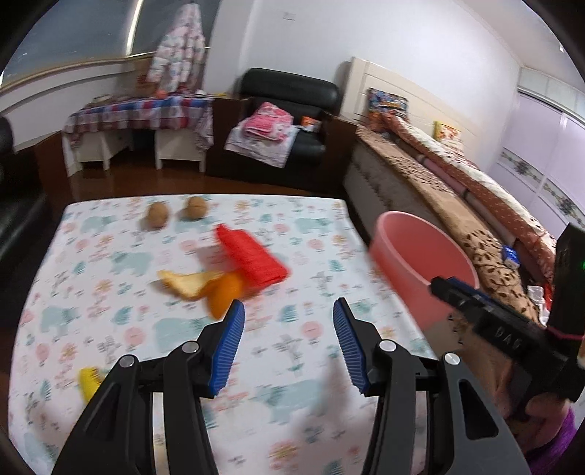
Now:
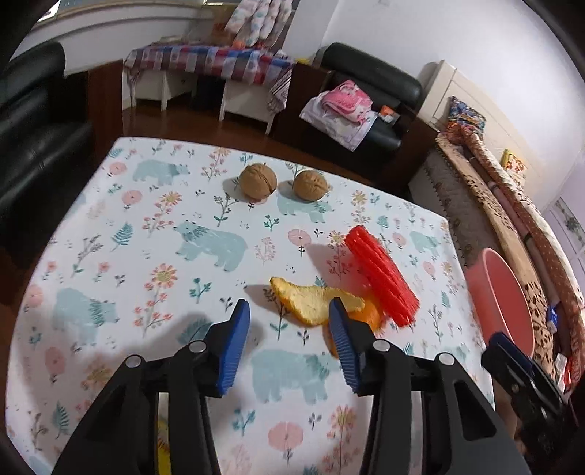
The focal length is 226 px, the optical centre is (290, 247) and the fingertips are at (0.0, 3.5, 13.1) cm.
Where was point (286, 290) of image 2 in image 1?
[173, 279]
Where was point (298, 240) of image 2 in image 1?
[188, 247]
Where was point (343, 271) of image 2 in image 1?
[221, 260]
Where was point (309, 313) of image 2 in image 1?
[189, 289]
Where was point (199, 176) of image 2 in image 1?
[123, 221]
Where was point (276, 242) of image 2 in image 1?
[172, 252]
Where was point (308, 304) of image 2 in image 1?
[190, 286]
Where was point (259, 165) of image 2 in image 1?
[158, 203]
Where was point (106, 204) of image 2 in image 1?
[66, 252]
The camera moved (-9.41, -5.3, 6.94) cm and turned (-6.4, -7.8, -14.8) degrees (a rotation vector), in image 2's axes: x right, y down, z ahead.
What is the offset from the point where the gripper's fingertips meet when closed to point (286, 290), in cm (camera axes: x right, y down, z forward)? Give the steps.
Match in image 1: (173, 279)
Lens distortion: too large to triangulate
Depth by eye ≈ 15.8 cm
Right of the camera = (x − centre x) × depth ÷ focal length = (286 − 290) × 15.8 ÷ 226 = -0.3 cm
Down from the camera = (y − centre y) × depth ÷ focal length = (290 − 247) × 15.8 ÷ 226 = 3.0 cm
From the fingertips = (right, down, depth) − fingertips = (-0.3, 3.0, 15.8) − (0.0, 3.5, 13.1) = (-0.3, -0.5, 2.7) cm
Would closing now pinch that exact spot? no
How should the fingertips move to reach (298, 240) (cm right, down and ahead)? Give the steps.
Match in image 1: (188, 247)
Lens distortion: too large to triangulate
Depth by eye ≈ 21.1 cm
Right of the camera = (x − centre x) × depth ÷ focal length = (298 − 290) × 21.1 ÷ 226 = 0.7 cm
Down from the camera = (y − centre y) × depth ÷ focal length = (240 − 247) × 21.1 ÷ 226 = -0.7 cm
From the fingertips = (right, down, depth) − fingertips = (0.7, -0.7, 21.1) − (0.0, 3.5, 13.1) = (0.7, -4.2, 8.0) cm
Would closing now pinch that exact spot? no
